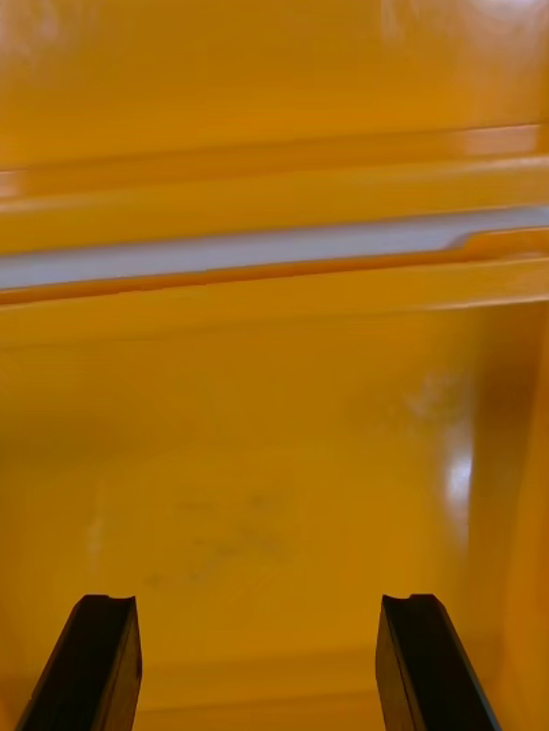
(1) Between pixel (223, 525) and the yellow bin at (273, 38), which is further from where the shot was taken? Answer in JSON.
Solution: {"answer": "pixel (223, 525)"}
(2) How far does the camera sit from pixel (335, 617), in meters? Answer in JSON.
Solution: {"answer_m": 0.309}
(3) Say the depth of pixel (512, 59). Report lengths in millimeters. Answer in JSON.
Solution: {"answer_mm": 196}
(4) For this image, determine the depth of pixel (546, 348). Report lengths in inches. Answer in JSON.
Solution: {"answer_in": 9.7}
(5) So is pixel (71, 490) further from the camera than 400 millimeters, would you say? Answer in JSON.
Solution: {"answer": false}
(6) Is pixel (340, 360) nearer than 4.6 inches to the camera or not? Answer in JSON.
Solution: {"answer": false}
